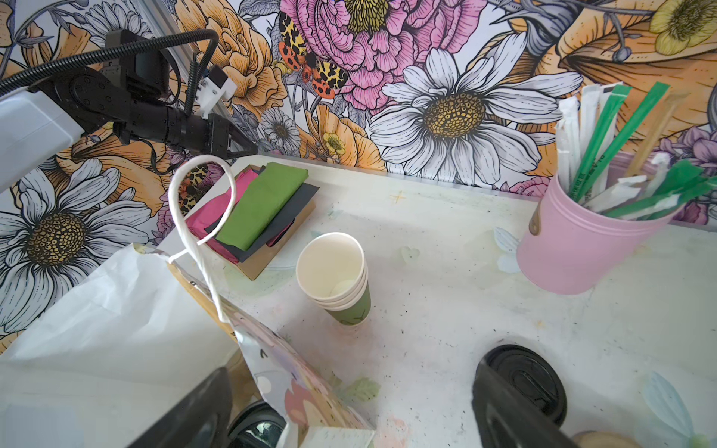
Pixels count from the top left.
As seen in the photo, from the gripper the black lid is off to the right.
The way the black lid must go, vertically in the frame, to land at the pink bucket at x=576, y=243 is up.
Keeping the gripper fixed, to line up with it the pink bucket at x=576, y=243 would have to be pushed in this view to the left.
